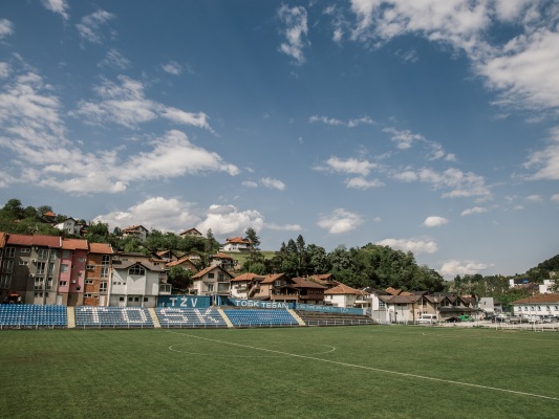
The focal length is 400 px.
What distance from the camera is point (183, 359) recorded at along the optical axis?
952 inches

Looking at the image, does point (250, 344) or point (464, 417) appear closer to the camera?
point (464, 417)

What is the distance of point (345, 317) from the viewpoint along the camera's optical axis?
6910 centimetres

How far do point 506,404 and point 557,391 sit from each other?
3947 millimetres

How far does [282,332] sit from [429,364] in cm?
2748

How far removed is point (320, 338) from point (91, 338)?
70.4 feet

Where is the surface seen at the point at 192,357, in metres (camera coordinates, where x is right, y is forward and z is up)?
(-5.48, 25.18, -9.39)

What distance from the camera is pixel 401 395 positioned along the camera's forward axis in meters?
15.3

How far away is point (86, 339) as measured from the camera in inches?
1367

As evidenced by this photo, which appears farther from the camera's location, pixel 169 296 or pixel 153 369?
pixel 169 296

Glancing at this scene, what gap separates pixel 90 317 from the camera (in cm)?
4924

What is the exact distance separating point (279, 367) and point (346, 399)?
26.3 ft

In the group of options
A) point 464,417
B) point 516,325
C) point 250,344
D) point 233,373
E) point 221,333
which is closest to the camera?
point 464,417

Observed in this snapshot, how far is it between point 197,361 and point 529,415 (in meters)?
17.0

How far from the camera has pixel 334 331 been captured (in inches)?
2022

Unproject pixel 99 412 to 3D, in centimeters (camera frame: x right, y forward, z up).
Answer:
(-566, 1262, -639)

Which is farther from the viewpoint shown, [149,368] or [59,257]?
[59,257]

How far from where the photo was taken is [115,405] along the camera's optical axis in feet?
43.9

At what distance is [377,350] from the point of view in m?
30.5

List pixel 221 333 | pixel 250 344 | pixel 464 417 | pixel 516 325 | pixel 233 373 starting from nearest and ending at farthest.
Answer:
pixel 464 417 < pixel 233 373 < pixel 250 344 < pixel 221 333 < pixel 516 325

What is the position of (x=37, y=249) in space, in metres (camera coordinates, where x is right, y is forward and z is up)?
(-39.70, 66.20, -6.66)

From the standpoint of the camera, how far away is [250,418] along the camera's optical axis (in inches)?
476

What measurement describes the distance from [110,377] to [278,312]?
47978 mm
